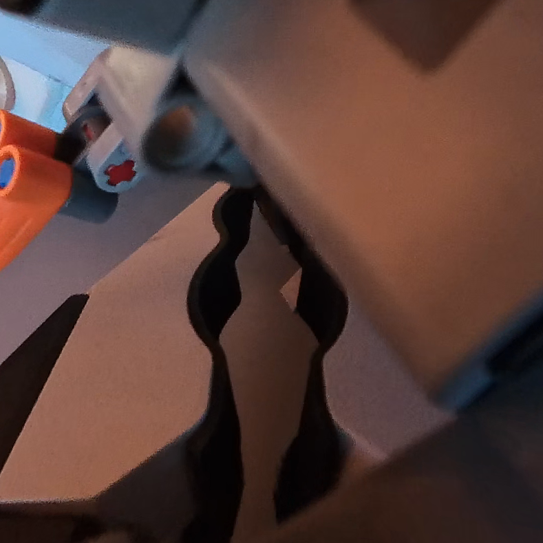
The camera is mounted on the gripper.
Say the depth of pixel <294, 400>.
The camera is 158 millimeters from pixel <294, 400>.
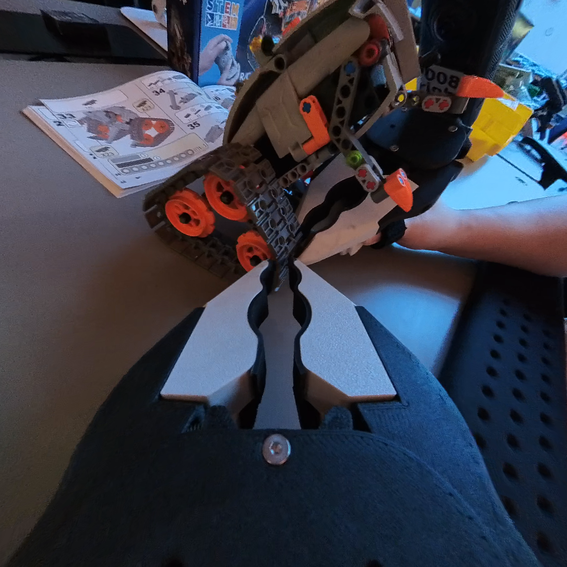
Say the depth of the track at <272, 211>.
The camera is 142 millimeters from the track at <272, 211>.
